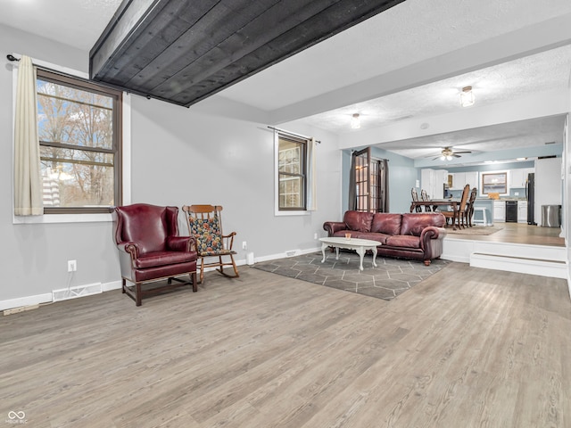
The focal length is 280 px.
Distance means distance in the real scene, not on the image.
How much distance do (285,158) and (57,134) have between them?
3.61 metres

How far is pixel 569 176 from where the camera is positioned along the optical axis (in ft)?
10.7

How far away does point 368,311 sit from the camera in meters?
2.60

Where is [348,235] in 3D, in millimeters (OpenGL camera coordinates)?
(1053, -366, -4695)

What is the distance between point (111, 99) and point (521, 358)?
180 inches

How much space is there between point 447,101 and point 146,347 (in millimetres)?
5307

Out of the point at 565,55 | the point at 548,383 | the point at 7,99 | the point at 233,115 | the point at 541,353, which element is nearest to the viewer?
the point at 548,383

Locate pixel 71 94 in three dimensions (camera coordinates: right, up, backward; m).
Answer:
(-2.38, 1.34, -3.13)

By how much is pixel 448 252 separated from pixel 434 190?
19.0 feet

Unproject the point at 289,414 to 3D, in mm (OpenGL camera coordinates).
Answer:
(19, -942, -1318)

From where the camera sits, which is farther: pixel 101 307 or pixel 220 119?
pixel 220 119

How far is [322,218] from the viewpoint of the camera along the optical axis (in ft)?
20.4

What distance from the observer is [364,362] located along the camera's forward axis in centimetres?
177

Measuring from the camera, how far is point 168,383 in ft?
5.10

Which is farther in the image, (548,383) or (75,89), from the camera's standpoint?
(75,89)

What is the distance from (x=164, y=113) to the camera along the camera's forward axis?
3.74 metres

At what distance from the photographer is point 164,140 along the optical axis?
3.74m

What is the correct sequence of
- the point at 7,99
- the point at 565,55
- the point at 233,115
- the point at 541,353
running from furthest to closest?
the point at 233,115 > the point at 565,55 > the point at 7,99 > the point at 541,353

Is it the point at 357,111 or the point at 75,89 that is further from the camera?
the point at 357,111

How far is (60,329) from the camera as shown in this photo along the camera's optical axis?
226 cm

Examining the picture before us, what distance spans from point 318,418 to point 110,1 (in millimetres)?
3427

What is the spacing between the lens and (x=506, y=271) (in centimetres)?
417

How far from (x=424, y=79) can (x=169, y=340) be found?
371cm
